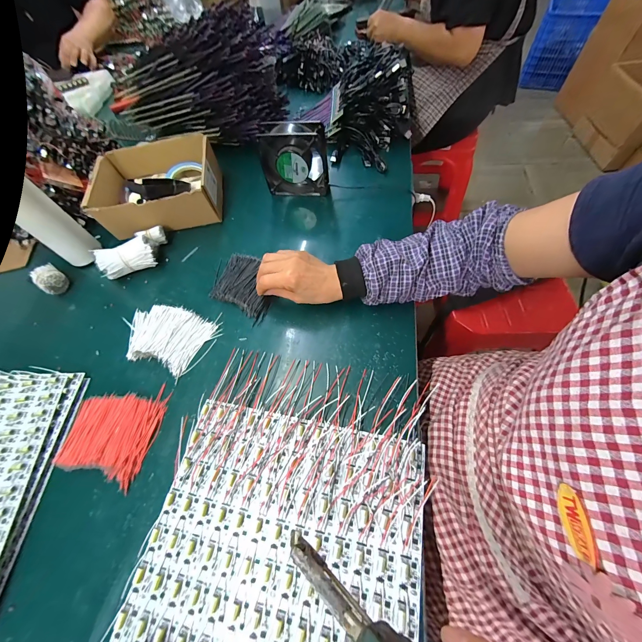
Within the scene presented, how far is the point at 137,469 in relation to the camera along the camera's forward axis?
345 mm

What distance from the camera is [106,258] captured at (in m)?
0.473

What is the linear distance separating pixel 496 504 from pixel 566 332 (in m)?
0.194

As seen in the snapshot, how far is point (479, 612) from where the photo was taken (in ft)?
1.031

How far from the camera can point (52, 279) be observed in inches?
19.22

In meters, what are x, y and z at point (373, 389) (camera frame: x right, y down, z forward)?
(0.070, 0.092, 0.364)

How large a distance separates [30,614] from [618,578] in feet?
1.680

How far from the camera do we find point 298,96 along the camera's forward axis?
788 mm

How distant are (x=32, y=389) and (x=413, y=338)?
1.805 ft

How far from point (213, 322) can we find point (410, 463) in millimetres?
346

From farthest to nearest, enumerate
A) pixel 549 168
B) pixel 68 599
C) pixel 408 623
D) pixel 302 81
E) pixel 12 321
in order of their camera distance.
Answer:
pixel 549 168 > pixel 302 81 > pixel 12 321 > pixel 68 599 > pixel 408 623

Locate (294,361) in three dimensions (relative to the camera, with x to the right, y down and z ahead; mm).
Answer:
(-39, 59, 397)

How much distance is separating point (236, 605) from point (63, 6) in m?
1.878

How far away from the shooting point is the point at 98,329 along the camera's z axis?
46.1 cm

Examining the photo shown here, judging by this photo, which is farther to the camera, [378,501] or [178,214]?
[178,214]

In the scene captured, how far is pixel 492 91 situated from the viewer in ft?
2.832

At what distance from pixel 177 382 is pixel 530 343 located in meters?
0.755

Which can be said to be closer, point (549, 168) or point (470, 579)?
point (470, 579)

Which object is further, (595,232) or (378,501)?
(378,501)

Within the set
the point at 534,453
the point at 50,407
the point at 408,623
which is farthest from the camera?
the point at 50,407

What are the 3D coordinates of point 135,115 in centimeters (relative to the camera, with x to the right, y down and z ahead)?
(-43.1, -47.6, 63.4)

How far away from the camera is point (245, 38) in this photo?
0.522 meters

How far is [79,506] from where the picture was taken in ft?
1.074
